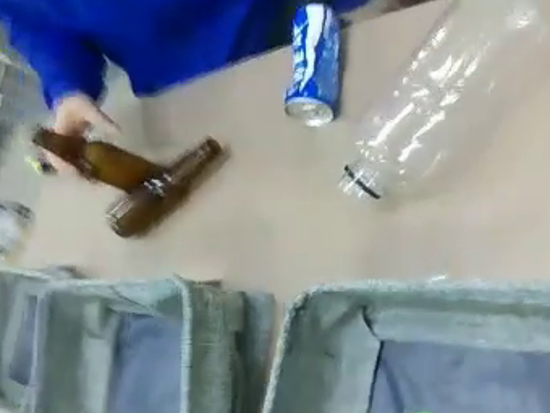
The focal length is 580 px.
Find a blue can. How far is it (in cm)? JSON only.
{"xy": [313, 97], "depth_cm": 57.3}
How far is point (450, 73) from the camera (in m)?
0.502
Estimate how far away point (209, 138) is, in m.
0.694
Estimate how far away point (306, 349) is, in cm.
47.2
